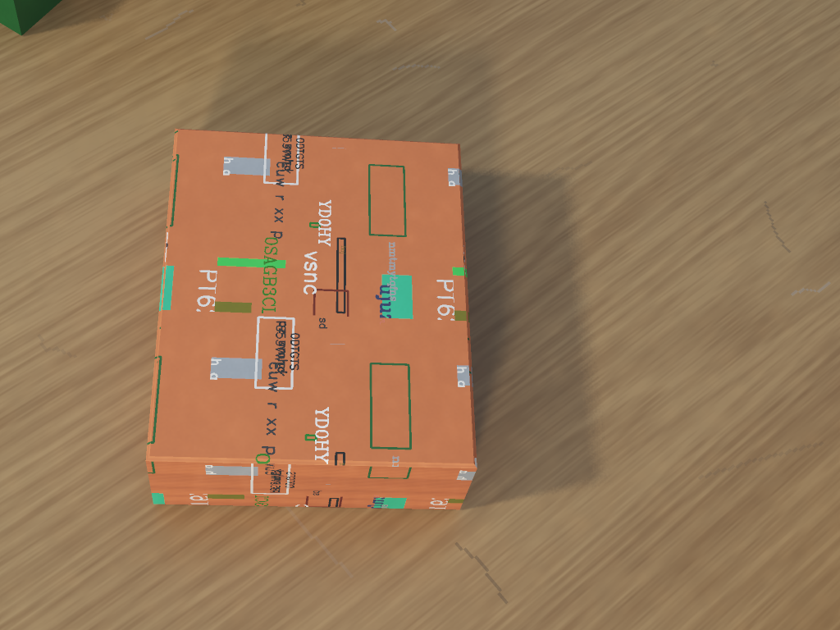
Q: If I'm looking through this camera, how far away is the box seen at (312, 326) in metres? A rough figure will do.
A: 0.28 meters
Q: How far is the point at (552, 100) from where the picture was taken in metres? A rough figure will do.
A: 0.35 meters
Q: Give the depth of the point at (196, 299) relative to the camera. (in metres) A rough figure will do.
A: 0.28 meters
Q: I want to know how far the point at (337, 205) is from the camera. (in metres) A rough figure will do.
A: 0.29 meters
